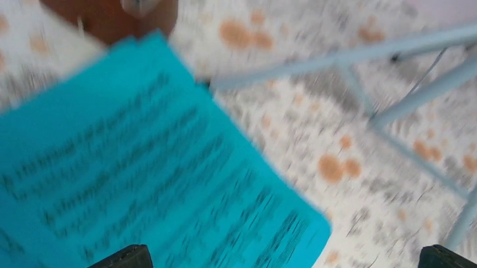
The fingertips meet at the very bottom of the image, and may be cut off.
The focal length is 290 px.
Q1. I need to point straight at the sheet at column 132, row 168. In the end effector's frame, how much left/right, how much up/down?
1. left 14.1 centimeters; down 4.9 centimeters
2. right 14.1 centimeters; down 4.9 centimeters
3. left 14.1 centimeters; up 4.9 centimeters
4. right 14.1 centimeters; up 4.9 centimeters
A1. 1. left 14.1 centimeters; down 4.9 centimeters

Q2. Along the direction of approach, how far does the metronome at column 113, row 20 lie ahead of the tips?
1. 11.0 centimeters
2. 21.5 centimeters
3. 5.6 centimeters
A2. 2. 21.5 centimeters

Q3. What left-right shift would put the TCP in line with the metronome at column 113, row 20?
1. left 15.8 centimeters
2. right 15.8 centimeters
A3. 1. left 15.8 centimeters

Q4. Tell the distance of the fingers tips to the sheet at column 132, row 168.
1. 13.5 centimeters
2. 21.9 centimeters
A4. 2. 21.9 centimeters

